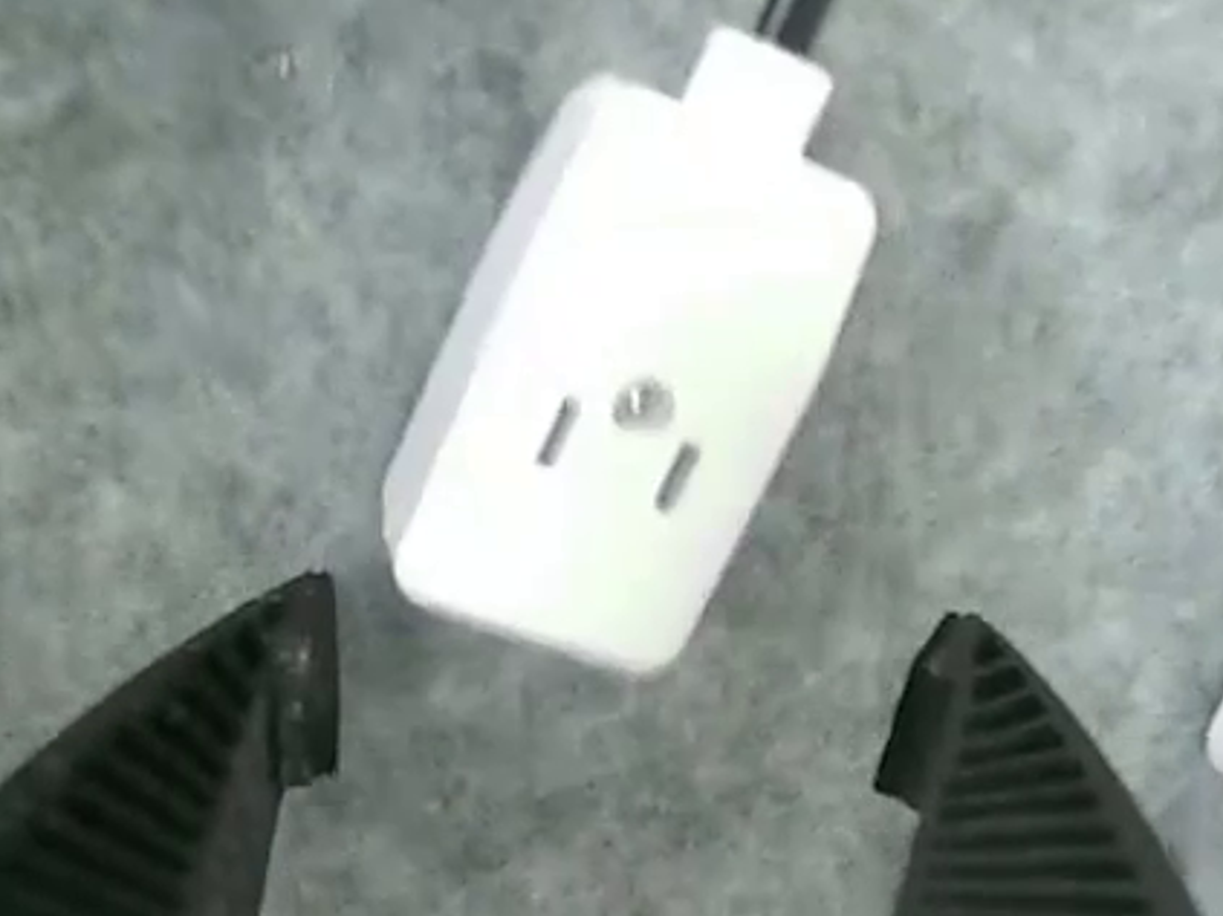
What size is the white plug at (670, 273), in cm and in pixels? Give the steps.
True span ≈ 6.0 cm
Endpoints: (510, 633), (771, 47)
Apparent span = √((771 − 510)² + (633 − 47)²) = 641 px
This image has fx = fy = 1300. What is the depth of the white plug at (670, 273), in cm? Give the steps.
Distance from the camera = focal length × true span ÷ apparent span = 1300 × 6.0 ÷ 641 = 12.2 cm
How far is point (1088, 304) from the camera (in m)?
0.15
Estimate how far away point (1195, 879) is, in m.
0.17
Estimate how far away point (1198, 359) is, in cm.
15.1
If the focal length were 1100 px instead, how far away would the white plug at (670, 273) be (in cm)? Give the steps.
Distance from the camera = focal length × true span ÷ apparent span = 1100 × 6.0 ÷ 641 = 10.3 cm
